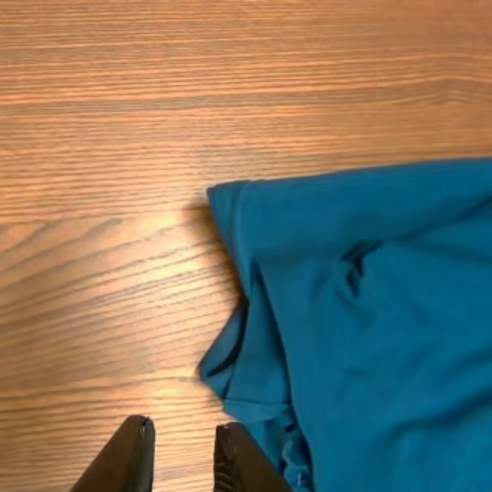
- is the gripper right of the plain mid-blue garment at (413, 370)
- no
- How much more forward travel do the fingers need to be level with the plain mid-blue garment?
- 23.6 cm
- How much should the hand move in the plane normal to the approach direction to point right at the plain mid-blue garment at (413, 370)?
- 17.8 cm right, 16.7 cm down
